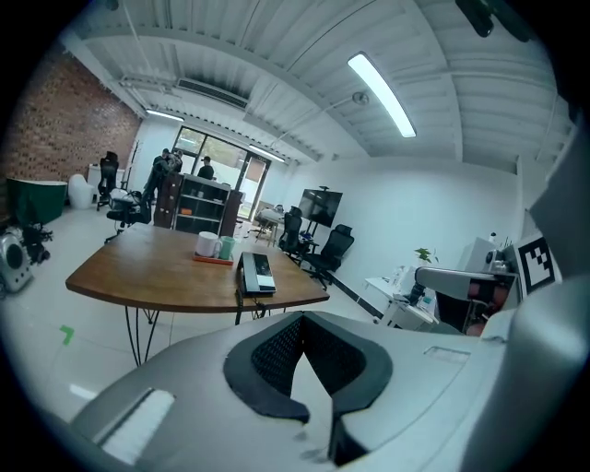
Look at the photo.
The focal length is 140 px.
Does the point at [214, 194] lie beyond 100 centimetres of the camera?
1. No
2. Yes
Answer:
2.
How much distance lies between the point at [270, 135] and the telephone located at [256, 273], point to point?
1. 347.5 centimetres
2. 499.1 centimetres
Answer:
1.
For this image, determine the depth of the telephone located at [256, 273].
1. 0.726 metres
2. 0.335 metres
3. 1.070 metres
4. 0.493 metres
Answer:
4.
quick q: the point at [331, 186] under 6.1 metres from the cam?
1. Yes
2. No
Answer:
1.
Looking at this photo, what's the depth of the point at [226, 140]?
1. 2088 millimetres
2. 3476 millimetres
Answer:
2.
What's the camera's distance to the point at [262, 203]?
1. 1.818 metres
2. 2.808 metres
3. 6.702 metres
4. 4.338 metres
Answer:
4.
